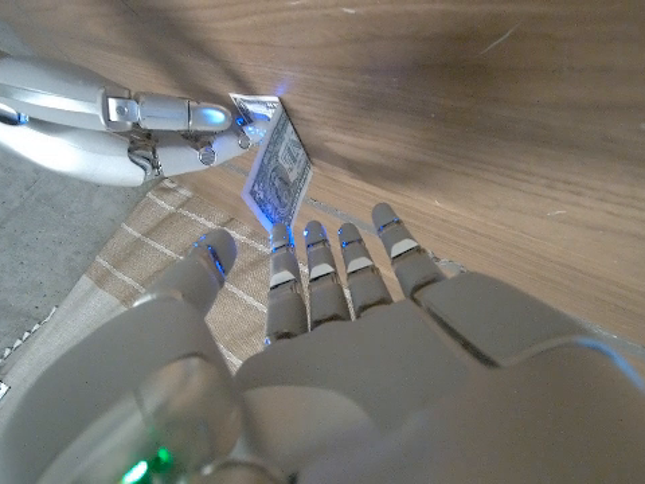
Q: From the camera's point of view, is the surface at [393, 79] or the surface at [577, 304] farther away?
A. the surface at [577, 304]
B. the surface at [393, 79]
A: A
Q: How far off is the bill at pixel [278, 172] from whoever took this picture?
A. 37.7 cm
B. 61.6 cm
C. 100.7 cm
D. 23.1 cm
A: D
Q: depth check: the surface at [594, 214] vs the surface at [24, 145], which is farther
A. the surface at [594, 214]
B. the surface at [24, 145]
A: B
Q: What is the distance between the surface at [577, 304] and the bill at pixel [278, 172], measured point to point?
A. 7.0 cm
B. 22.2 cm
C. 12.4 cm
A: B
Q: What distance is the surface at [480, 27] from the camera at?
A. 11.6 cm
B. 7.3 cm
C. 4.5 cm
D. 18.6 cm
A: A
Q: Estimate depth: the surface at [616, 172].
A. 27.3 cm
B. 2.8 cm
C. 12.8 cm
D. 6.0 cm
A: C
